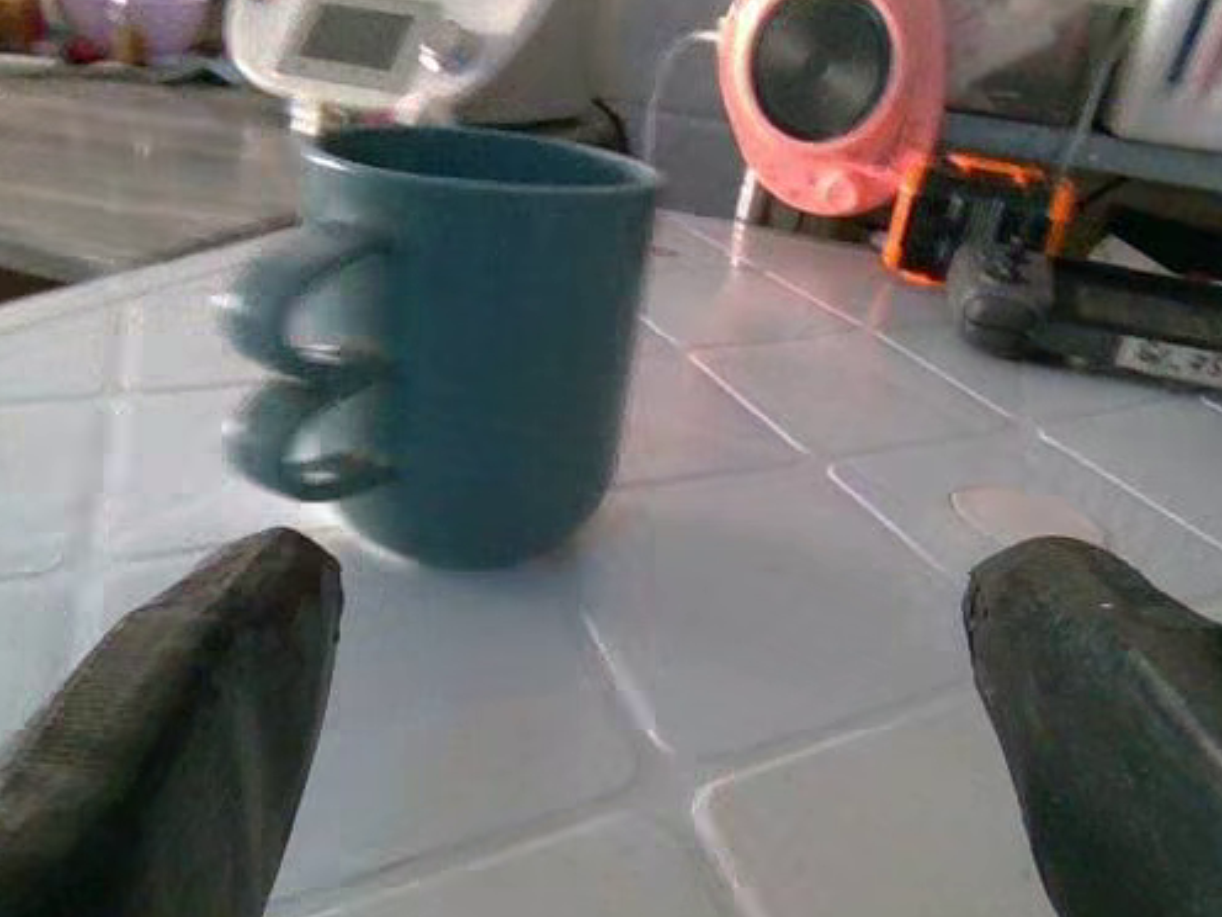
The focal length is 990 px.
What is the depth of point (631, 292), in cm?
20.3
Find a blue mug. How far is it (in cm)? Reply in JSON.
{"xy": [459, 343], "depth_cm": 19.4}
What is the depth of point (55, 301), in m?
0.38
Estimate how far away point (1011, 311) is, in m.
0.42
